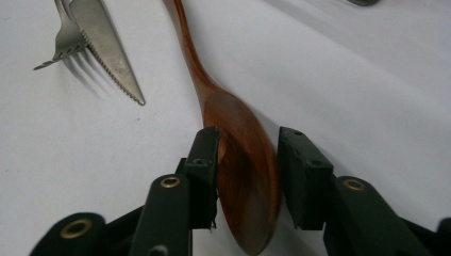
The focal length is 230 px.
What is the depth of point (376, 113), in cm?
11.3
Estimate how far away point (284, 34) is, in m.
0.136
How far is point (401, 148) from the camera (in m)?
0.105
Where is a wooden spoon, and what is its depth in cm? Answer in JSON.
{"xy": [248, 174], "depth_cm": 8.9}
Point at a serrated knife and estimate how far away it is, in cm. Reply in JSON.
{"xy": [89, 13], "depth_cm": 15.8}
